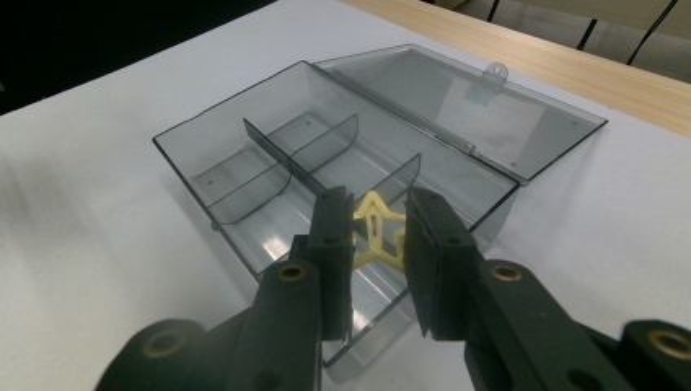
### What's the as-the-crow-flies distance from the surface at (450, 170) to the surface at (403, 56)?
I'd say 17.5 cm.

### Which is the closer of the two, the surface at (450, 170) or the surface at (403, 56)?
The surface at (450, 170) is closer to the camera.

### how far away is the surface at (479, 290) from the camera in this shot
Maybe 6.6 cm.

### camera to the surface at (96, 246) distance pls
Its depth is about 22.9 cm.

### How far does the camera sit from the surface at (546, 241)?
19.3 cm or so.

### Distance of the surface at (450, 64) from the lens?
That's 31.4 cm.

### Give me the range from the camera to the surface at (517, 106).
Its depth is about 26.7 cm.

